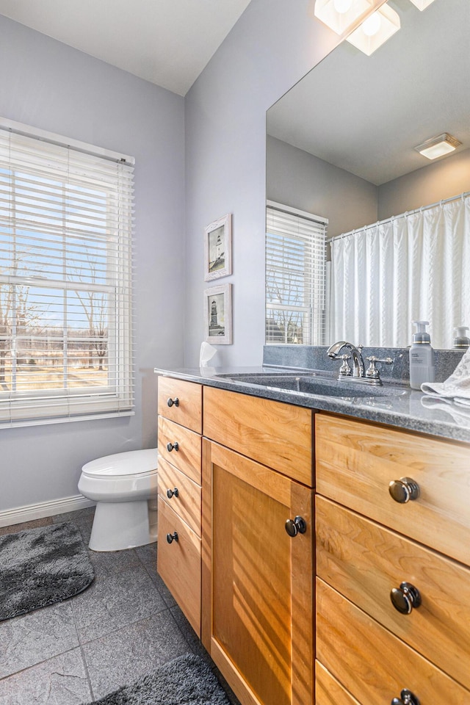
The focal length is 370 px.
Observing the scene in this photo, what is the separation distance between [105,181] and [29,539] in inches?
85.8

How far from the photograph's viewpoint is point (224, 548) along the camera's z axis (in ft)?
3.52

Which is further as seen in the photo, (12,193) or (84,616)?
(12,193)

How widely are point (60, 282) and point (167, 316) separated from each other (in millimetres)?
740

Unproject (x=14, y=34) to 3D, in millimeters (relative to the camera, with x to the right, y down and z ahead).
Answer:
(-1279, -1845, 2162)

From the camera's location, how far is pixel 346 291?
1467mm

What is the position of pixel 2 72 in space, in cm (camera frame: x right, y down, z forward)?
(-133, -160, 213)

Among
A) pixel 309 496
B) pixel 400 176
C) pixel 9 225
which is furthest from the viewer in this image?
pixel 9 225

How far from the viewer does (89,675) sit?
3.90 feet

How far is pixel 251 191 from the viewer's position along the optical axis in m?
2.03

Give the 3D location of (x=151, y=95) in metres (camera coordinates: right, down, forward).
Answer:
(-0.59, -1.81, 2.63)

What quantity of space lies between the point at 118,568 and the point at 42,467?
2.79ft

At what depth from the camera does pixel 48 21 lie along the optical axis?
2162 millimetres

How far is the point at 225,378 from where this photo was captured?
1263 millimetres

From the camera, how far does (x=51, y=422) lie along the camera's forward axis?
2264 millimetres

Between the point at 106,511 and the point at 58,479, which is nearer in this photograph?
the point at 106,511

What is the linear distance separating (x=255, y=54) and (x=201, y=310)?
1.46 meters

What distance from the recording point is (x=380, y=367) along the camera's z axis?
1.28 m

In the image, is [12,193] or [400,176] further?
[12,193]

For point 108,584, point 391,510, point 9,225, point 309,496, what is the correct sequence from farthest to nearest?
point 9,225 → point 108,584 → point 309,496 → point 391,510

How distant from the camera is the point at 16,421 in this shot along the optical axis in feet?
7.12

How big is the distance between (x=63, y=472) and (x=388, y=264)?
7.13 ft

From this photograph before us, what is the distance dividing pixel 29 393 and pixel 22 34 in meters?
2.11
